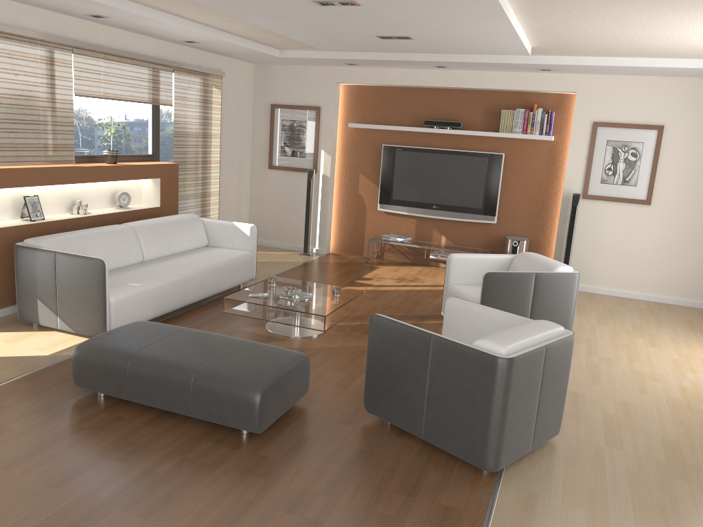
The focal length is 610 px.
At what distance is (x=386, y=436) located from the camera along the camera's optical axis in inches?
136

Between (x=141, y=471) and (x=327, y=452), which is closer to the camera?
(x=141, y=471)

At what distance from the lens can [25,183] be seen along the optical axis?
5.07 metres

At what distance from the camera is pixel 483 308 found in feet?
12.5

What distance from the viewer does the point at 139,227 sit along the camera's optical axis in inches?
224

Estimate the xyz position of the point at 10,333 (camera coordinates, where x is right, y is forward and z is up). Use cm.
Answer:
(-260, 464, -54)

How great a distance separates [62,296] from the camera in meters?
4.58

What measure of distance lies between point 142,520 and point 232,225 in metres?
4.18

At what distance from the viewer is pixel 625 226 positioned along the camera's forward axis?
707 centimetres

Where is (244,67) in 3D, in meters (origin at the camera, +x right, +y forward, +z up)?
(-1.44, 8.15, 2.62)

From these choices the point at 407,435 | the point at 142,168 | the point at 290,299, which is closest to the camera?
the point at 407,435

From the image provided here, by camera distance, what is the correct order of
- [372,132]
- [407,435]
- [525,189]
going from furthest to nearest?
[372,132]
[525,189]
[407,435]

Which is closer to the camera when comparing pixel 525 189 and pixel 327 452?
pixel 327 452

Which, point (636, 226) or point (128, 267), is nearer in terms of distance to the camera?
point (128, 267)

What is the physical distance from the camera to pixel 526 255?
18.2 ft

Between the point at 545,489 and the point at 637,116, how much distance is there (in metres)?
5.21

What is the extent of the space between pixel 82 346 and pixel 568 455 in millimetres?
2878

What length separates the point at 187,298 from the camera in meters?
5.39

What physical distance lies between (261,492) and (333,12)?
3.27 metres

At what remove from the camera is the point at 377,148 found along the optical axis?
8214mm

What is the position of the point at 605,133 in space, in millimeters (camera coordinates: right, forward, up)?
(2909, 6963, 1488)

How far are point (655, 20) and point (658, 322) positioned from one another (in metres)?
3.17

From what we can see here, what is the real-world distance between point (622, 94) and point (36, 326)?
20.9 ft
